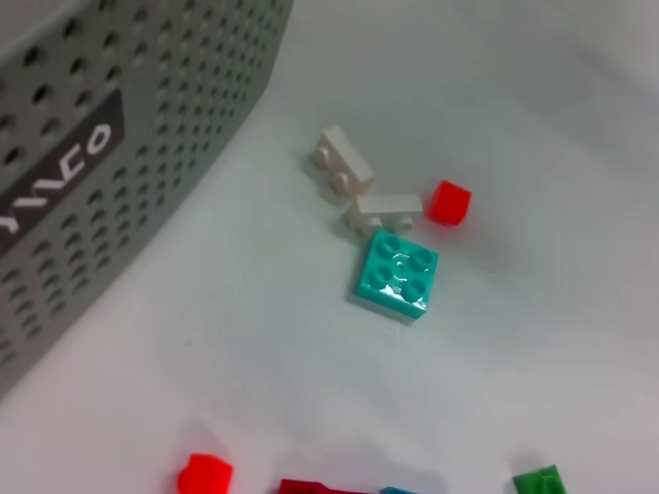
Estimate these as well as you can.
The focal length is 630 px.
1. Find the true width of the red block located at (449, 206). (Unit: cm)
1.6 cm
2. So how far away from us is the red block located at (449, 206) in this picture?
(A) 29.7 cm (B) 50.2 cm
(A)
